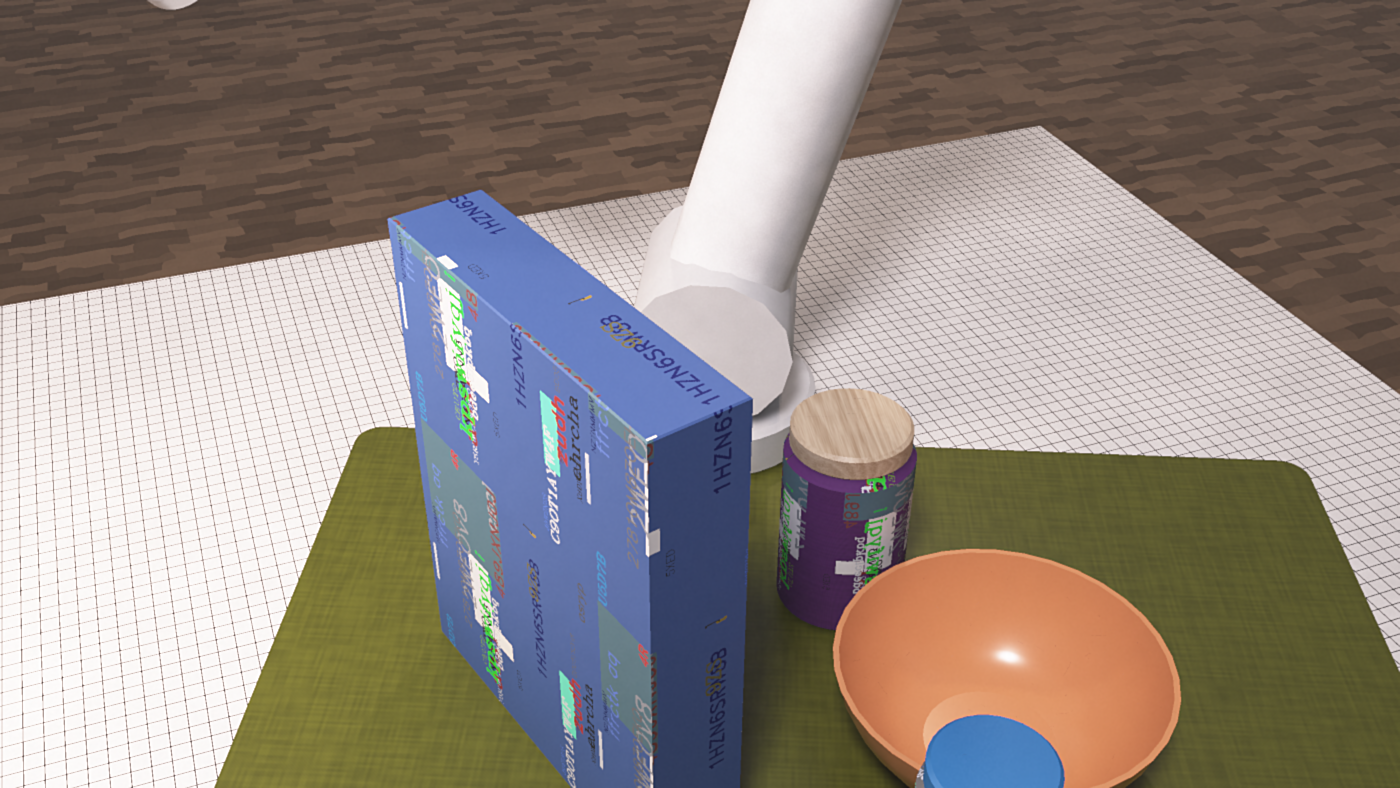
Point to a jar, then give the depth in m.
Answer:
(842, 500), 0.783 m

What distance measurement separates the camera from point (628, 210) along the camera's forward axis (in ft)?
4.135

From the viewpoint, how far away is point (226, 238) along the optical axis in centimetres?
296.4

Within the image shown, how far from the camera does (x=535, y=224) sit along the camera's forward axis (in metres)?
1.239

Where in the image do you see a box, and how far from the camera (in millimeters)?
[577, 501], 618 millimeters

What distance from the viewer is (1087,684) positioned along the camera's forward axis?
2.583 ft

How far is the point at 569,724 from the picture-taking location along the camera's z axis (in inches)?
28.38

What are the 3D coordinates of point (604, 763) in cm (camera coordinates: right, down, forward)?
(-4.6, 17.7, 69.9)

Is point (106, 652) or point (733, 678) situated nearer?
point (733, 678)

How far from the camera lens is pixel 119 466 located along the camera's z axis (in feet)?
3.170

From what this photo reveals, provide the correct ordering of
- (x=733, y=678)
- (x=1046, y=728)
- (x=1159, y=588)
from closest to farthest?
1. (x=733, y=678)
2. (x=1046, y=728)
3. (x=1159, y=588)

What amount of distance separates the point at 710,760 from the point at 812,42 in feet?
1.284

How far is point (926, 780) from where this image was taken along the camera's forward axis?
61.3 centimetres

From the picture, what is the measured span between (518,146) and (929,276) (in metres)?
2.274

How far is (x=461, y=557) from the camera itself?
30.26 inches

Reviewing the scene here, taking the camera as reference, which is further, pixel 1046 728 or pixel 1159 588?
pixel 1159 588

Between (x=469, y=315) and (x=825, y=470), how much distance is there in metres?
0.228

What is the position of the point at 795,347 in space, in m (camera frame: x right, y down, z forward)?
(0.071, -0.035, 1.088)

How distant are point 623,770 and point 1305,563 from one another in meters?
0.465
